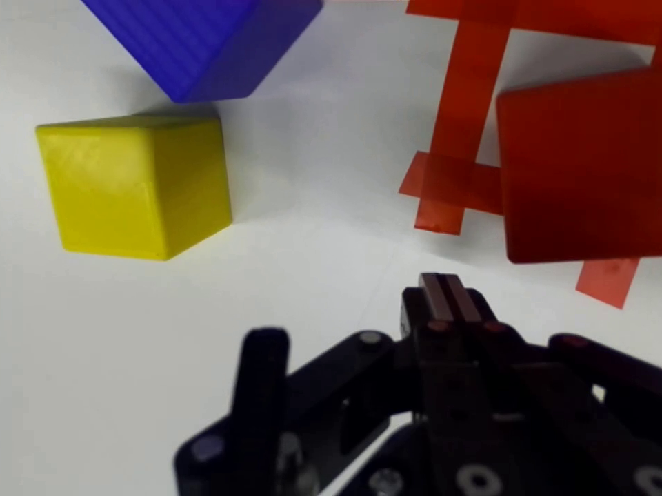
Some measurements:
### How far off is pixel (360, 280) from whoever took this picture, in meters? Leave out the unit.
0.21

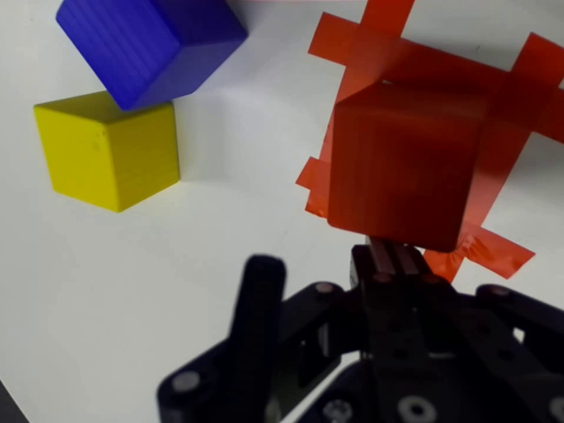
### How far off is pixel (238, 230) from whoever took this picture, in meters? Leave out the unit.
0.25

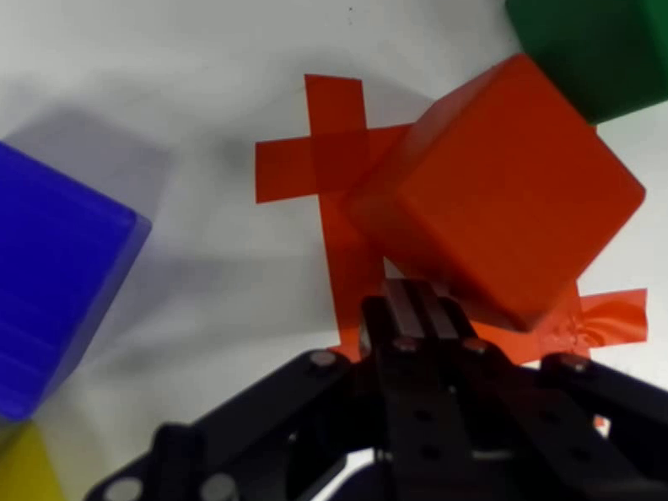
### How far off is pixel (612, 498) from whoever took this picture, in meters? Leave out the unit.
0.08

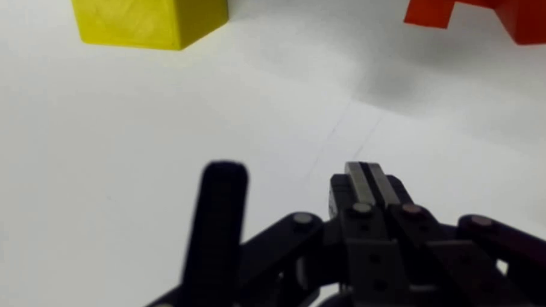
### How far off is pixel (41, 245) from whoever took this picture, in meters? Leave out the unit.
0.36

